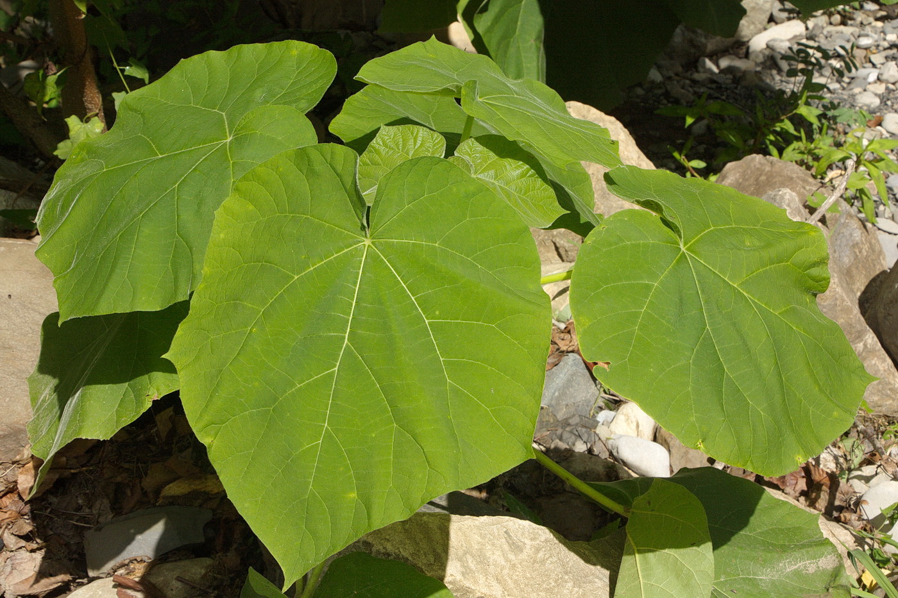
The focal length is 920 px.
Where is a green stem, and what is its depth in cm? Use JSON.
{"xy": [581, 485], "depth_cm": 69.3}
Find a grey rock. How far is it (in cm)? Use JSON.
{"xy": [143, 535], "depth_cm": 77.5}
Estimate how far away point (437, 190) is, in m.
0.546
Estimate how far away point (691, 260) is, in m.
0.592
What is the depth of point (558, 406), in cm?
92.9
